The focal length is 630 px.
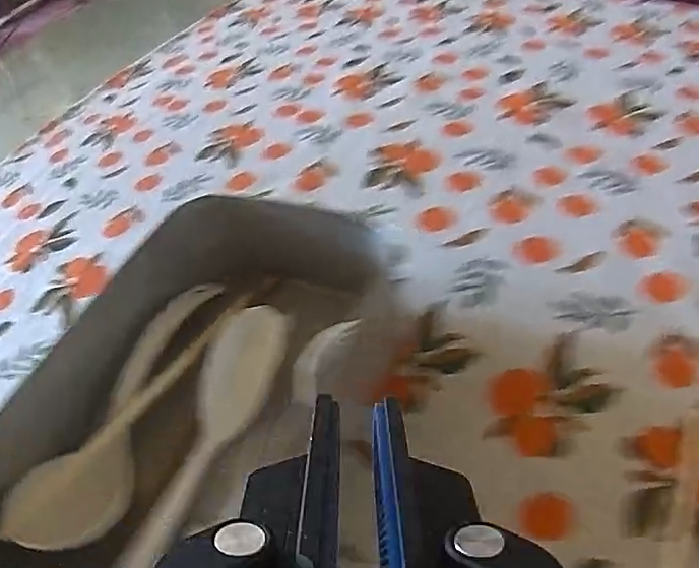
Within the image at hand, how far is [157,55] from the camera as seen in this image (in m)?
0.639

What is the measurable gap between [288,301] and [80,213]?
8.09 inches

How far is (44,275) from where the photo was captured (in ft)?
1.247

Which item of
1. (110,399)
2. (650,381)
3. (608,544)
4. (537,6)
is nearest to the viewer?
(608,544)

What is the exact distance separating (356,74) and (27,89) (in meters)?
0.427

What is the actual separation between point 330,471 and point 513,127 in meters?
0.360

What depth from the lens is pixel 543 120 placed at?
0.410m

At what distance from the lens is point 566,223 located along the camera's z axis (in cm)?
33.3

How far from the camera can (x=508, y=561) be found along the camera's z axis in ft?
0.243

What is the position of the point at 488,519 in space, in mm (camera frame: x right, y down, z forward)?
(52, 89, 221)

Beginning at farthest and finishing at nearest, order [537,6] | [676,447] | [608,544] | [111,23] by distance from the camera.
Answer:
1. [111,23]
2. [537,6]
3. [676,447]
4. [608,544]

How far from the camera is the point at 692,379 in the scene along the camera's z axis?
0.246 meters

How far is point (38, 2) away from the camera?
1.450m

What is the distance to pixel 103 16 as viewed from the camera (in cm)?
82.9

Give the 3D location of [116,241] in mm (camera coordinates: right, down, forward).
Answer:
(-154, -27, 393)

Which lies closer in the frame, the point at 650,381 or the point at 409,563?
the point at 409,563

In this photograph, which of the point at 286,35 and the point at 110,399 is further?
the point at 286,35

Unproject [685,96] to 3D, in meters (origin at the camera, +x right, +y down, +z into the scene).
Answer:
(0.255, -0.141, 0.412)

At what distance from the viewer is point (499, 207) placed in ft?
1.150

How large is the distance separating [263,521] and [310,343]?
18.3cm

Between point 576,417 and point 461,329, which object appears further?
point 461,329

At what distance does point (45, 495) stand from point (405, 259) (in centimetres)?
21.3

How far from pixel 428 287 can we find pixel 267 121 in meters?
0.226
